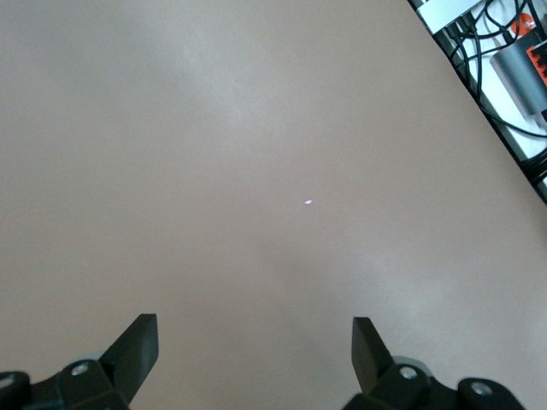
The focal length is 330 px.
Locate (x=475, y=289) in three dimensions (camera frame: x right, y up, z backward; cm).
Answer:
(28.0, -11.5, -46.2)

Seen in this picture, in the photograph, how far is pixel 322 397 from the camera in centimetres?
48.2

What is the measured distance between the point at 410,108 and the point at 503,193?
6.81 inches

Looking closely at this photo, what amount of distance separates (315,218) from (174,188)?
0.645 feet

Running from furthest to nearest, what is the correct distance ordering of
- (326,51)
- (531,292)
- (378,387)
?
(531,292) → (326,51) → (378,387)

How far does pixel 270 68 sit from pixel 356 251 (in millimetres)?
271

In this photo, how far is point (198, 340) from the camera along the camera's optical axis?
475mm

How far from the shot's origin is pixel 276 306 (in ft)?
1.534

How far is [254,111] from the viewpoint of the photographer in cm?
43.9

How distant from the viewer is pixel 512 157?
1.448ft

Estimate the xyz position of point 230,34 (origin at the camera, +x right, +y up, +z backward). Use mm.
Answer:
(-60, 226, -428)

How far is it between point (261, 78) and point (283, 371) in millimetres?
411

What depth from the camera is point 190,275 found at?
1.524 feet

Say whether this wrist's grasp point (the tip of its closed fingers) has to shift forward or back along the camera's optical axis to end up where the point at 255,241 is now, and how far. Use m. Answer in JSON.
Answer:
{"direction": "forward", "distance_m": 0.294}

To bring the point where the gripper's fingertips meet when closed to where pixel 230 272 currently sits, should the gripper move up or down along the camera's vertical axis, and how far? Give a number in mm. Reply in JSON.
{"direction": "down", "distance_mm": 28}

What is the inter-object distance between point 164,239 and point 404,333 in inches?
14.35

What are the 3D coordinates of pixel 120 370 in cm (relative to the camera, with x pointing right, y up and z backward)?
(-5.5, -5.8, -11.7)

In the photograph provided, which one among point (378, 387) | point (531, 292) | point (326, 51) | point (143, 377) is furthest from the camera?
point (531, 292)

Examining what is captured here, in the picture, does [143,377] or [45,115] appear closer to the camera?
[143,377]

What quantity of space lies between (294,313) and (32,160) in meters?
0.419

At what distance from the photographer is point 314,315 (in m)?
0.468

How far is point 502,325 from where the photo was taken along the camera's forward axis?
46.7cm

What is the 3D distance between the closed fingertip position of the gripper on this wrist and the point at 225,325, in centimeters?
33.1

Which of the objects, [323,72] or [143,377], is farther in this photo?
[323,72]

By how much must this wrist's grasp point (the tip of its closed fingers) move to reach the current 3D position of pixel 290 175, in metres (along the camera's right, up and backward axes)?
(0.029, 0.107, -0.283)

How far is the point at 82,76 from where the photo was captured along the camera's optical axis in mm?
436

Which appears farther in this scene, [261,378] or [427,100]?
[261,378]
